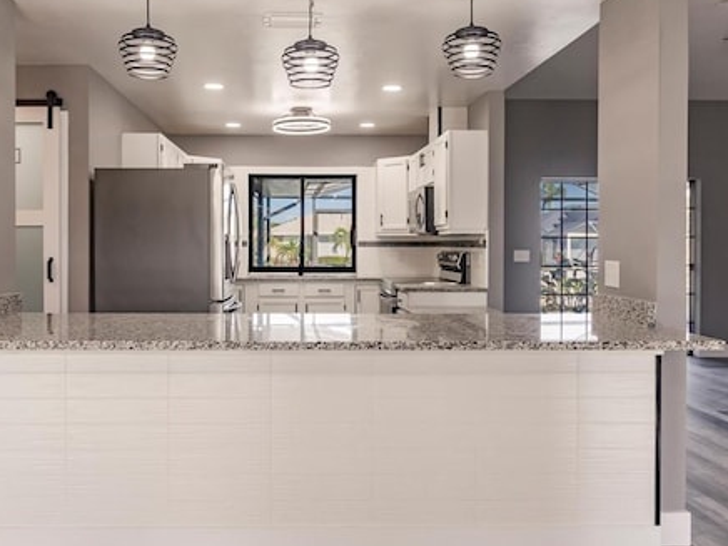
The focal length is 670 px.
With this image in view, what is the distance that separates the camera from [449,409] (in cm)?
259

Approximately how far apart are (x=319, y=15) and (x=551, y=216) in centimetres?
428

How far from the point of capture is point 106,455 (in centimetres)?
247

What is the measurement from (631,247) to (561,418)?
83 centimetres

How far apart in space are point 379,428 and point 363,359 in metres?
0.27

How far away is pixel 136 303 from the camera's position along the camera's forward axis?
13.5 ft

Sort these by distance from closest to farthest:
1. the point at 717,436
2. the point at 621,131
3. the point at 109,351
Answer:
the point at 109,351, the point at 621,131, the point at 717,436

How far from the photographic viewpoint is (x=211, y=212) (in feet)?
13.7

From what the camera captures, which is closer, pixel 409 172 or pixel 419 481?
pixel 419 481

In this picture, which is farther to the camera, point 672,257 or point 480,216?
point 480,216

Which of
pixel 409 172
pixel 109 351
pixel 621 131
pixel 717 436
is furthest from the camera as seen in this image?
pixel 409 172

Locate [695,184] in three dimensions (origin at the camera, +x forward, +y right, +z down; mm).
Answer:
(7088, 3310, -896)

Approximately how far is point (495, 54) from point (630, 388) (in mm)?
1402

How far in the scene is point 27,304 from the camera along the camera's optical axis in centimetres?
401

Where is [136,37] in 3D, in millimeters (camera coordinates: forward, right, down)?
(2513, -882, -912)

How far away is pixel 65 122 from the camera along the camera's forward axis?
3.97m

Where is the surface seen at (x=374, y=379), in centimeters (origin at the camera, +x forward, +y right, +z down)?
(256, 4, 40)

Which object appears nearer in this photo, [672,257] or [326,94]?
[672,257]

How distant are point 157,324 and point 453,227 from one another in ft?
9.47

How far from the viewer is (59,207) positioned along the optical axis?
3982 millimetres

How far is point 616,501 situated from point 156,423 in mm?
1765

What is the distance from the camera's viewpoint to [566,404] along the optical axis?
2.63 m

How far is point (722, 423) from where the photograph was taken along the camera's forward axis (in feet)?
15.4
